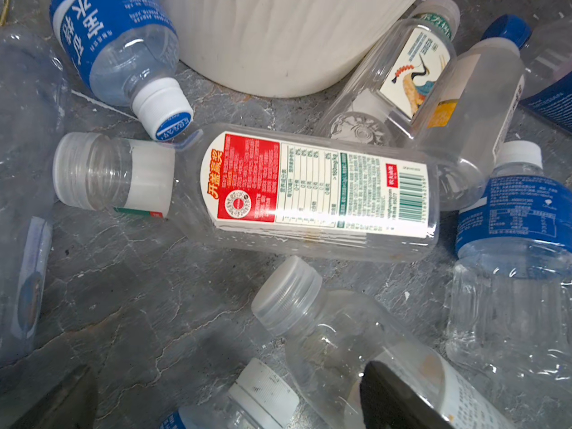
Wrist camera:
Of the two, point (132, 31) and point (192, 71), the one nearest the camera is point (132, 31).
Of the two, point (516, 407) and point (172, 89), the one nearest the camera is point (172, 89).
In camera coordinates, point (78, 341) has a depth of one hundred fifty-four millimetres.
